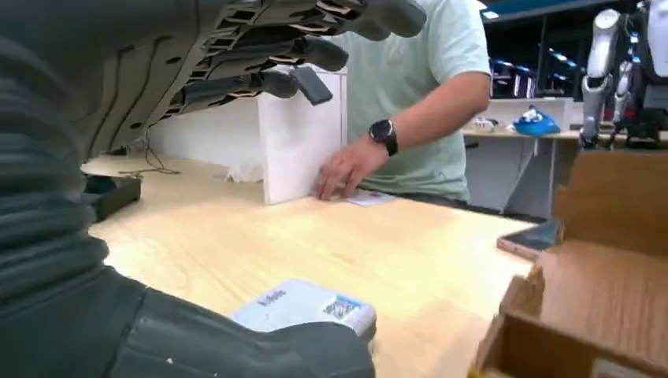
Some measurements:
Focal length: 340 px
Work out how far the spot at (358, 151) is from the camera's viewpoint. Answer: 0.632 meters
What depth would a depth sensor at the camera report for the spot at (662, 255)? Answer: 0.210 meters
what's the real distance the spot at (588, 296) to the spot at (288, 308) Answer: 0.186 meters
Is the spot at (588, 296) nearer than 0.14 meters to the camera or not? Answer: no
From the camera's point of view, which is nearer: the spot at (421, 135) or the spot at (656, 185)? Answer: the spot at (656, 185)
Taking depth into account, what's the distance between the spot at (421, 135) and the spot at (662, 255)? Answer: 0.469 meters
